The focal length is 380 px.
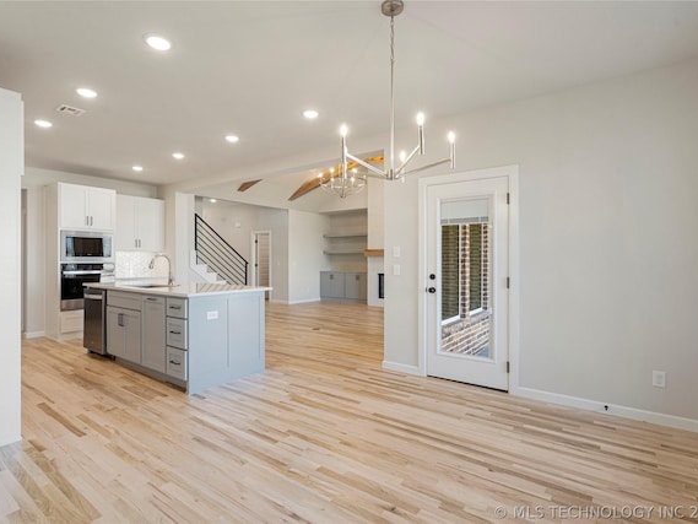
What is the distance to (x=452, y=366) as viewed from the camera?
3841 mm

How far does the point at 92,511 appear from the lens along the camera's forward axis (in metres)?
1.81

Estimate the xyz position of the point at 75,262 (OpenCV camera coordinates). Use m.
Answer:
(-4.20, 0.00, 5.71)

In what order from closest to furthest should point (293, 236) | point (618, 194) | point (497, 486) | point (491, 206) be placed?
point (497, 486) < point (618, 194) < point (491, 206) < point (293, 236)

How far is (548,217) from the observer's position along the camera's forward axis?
3.34m

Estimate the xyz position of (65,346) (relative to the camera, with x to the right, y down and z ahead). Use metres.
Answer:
(-3.92, 1.17, 5.14)

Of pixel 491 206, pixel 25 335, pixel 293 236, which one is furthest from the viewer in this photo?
pixel 293 236

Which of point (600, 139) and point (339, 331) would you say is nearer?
point (600, 139)

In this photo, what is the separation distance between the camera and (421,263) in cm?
398

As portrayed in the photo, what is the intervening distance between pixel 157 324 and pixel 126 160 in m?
3.15

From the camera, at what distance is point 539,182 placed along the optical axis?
338 cm

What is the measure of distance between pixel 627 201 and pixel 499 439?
2.07 metres

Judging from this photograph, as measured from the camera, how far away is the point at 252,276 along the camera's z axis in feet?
37.8

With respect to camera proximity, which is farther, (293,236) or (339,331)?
(293,236)

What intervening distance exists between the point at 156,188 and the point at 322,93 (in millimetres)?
5531

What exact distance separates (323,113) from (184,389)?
9.73ft

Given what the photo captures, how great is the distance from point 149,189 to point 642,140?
7.66 m

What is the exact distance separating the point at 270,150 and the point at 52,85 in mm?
2444

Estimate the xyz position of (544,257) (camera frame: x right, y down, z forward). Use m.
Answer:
(1.70, -0.04, 3.36)

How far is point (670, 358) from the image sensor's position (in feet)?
9.45

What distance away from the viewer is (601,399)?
312cm

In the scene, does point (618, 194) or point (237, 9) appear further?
point (618, 194)

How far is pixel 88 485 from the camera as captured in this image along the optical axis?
2.02 m
